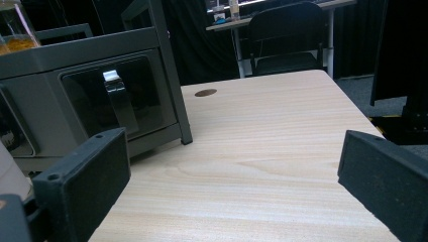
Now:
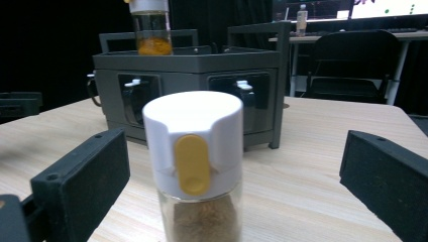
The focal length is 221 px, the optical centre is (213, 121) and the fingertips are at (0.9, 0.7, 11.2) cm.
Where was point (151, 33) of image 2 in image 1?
[10, 39]
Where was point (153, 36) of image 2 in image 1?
[11, 42]
